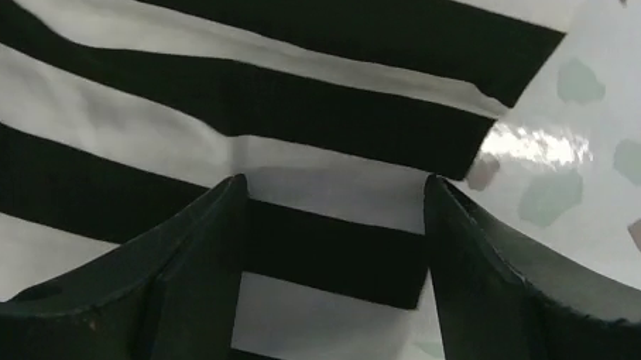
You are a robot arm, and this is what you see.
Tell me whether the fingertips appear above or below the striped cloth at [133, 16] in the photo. Below
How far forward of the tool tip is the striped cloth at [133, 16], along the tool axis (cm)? 2.6 cm
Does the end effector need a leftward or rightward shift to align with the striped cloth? Left
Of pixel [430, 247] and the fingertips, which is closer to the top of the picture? The fingertips
